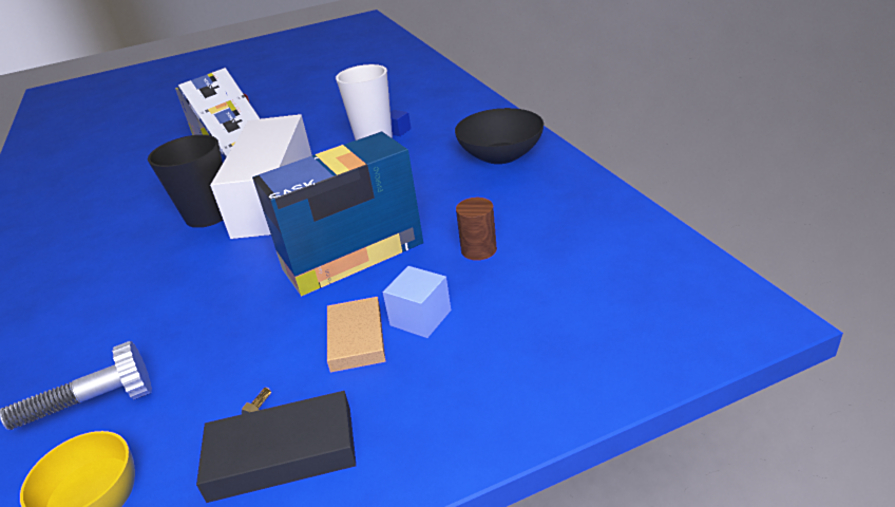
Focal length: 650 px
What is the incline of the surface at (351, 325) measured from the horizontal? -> 0 degrees
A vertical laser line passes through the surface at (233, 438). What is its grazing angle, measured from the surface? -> 90 degrees
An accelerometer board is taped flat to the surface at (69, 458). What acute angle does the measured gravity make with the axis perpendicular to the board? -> 78 degrees
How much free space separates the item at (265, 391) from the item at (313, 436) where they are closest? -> 1 cm
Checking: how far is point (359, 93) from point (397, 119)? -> 11 cm
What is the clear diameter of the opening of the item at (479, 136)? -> 11 cm
